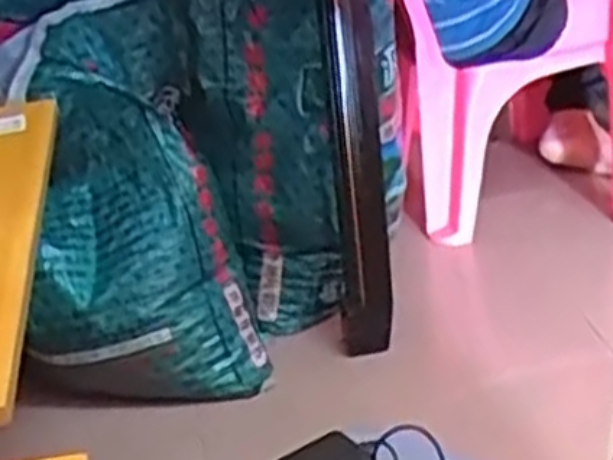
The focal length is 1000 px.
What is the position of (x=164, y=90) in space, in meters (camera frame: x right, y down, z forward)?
(-0.215, -0.210, 1.521)

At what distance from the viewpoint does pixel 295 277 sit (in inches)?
62.28

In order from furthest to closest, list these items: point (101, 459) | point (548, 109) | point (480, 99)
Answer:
point (548, 109)
point (480, 99)
point (101, 459)

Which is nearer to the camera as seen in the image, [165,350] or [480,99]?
[165,350]

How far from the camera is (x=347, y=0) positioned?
127.3 cm

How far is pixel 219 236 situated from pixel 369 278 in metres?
0.230

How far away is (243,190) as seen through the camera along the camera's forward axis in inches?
61.31

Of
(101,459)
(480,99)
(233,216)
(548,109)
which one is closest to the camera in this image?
(101,459)

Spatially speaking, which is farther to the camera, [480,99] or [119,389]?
[480,99]

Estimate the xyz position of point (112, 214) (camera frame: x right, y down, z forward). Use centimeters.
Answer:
(-27.5, -2.1, 142.1)

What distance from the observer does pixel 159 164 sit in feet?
4.644

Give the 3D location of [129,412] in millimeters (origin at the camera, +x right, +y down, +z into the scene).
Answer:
(-248, 256, 1395)

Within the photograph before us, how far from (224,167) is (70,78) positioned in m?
0.274

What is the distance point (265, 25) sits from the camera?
143.9 cm

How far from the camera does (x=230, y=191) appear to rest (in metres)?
1.544

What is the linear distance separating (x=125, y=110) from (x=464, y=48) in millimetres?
583

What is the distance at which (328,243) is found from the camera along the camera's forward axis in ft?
5.083

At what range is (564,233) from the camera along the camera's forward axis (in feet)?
5.979

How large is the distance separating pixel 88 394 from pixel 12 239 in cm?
34.3

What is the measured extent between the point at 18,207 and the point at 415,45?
792mm

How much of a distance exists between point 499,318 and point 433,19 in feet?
1.684

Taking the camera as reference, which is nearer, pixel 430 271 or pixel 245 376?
pixel 245 376

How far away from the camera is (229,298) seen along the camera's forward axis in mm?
1459
